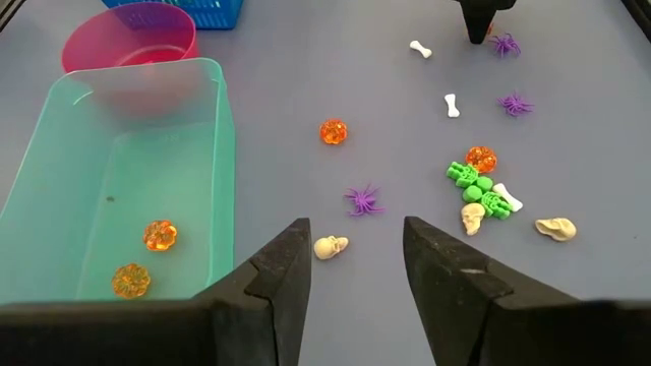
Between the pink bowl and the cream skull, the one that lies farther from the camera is the pink bowl.
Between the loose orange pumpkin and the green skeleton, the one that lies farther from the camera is the loose orange pumpkin.
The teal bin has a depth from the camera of 23.8 cm.
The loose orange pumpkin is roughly 2.4 cm across.
